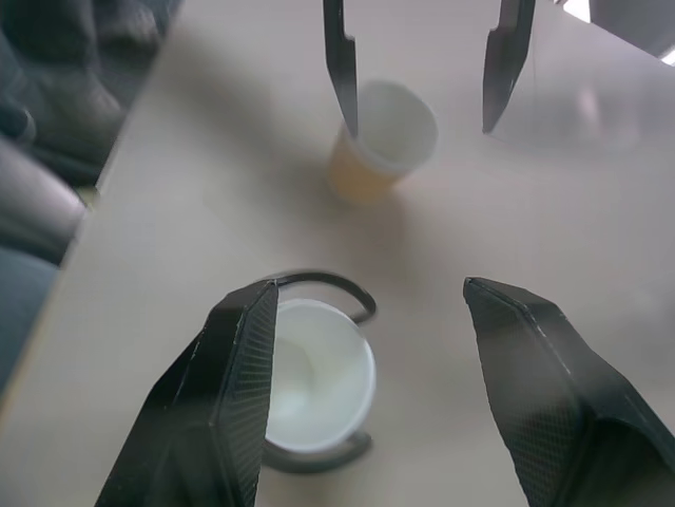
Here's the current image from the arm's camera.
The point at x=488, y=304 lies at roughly 8.8 cm from the camera.
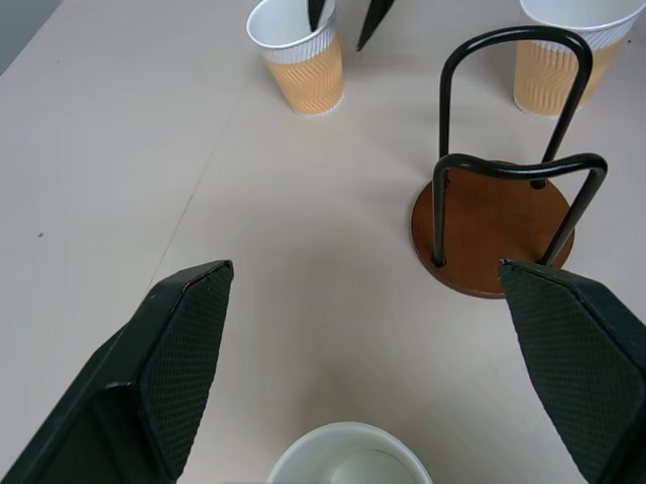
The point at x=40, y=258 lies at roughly 37.9 cm from the camera.
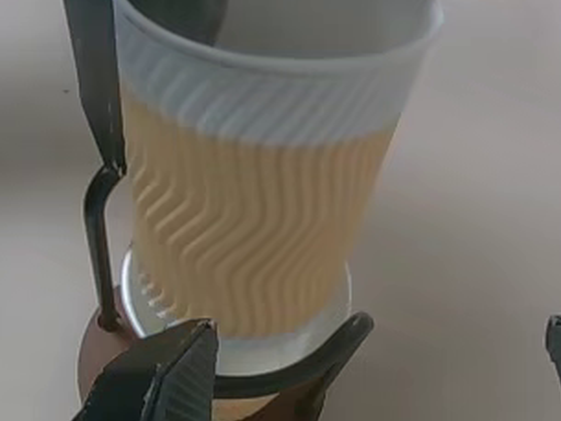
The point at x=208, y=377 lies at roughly 9.7 cm from the camera.
